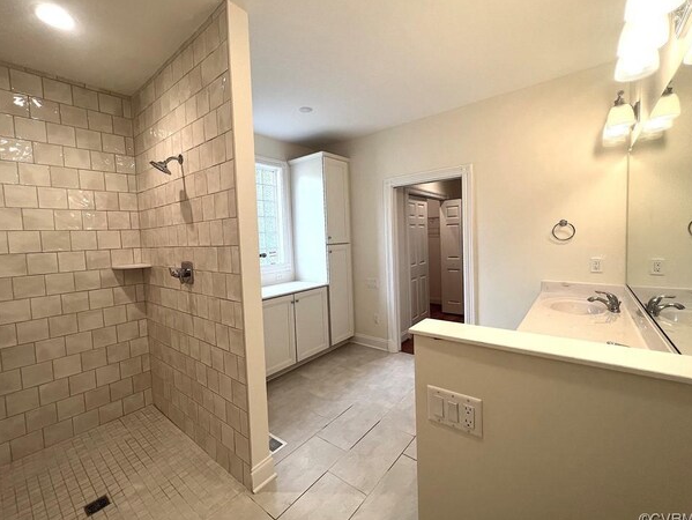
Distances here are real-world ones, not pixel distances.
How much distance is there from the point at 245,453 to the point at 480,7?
2.71m

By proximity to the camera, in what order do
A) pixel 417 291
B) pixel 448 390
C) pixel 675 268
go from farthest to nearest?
pixel 417 291 → pixel 675 268 → pixel 448 390

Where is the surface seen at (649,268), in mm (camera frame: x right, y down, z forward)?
(1775, 49, 1669)

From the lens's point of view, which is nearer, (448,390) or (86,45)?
(448,390)

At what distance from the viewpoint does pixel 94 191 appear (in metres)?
2.11

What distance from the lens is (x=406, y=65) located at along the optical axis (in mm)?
1988

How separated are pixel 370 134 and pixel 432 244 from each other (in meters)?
2.69

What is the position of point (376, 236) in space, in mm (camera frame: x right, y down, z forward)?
(359, -286, 3406)

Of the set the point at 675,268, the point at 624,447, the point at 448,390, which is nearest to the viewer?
the point at 624,447

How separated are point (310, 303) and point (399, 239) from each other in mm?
1264

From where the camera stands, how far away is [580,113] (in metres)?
2.13

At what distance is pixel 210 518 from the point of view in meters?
1.45

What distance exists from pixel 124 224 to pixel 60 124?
756mm

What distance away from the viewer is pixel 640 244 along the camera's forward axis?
5.85ft

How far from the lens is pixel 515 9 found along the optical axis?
1503 millimetres

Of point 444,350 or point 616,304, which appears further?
point 616,304

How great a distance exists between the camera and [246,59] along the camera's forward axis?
146 centimetres

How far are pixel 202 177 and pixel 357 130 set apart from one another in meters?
2.07

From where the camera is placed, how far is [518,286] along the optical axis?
8.20 ft

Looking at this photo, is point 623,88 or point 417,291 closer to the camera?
point 623,88

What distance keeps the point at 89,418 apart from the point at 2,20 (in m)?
2.48

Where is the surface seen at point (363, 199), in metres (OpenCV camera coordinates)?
(0.21, -0.74, 3.47)

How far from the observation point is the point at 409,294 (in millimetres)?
3784
